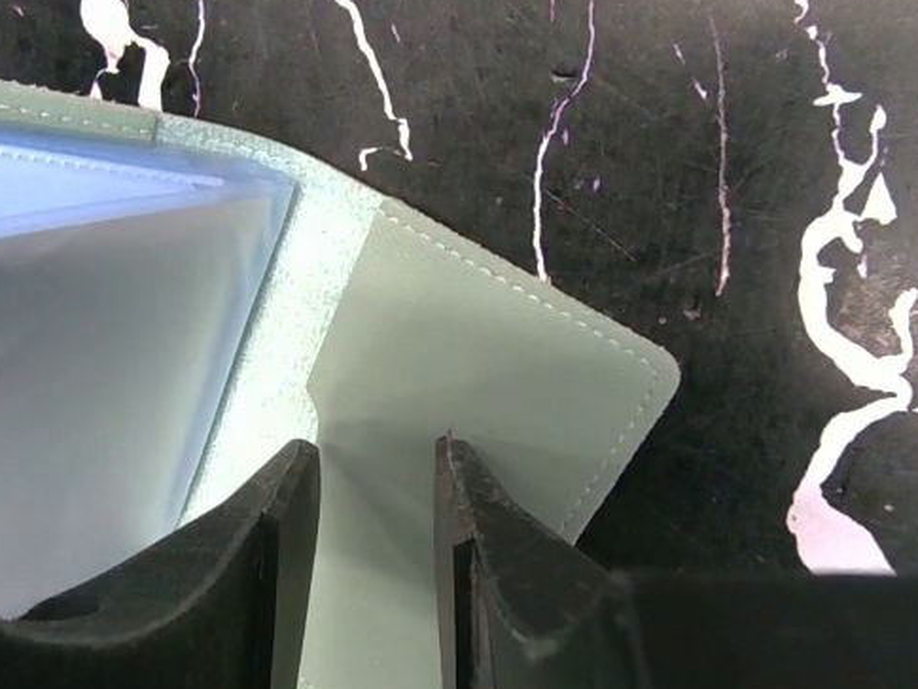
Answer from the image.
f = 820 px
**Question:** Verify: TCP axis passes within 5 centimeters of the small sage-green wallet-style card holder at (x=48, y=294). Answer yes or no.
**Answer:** No

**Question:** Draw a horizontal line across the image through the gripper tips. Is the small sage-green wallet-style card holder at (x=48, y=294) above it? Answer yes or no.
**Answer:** Yes

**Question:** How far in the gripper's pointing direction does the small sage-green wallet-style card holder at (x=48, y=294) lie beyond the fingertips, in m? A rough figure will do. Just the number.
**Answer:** 0.01

